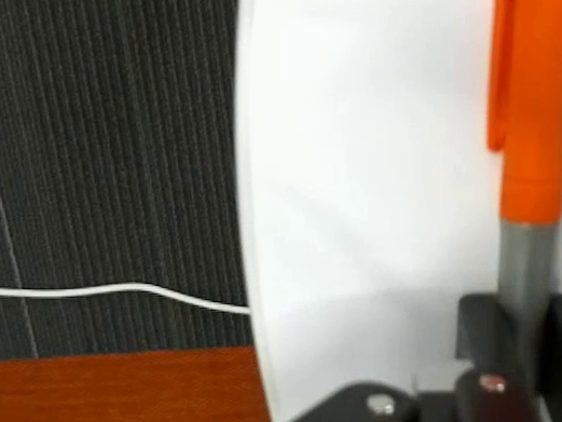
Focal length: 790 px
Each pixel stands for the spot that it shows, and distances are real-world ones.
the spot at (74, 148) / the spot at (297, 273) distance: 0.80 m
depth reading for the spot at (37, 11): 0.91 m
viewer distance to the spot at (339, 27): 0.16 m
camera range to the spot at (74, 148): 0.94 m
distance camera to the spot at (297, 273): 0.18 m
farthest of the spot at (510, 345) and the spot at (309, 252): the spot at (309, 252)
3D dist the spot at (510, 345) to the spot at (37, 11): 0.86 m
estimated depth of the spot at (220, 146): 0.91 m
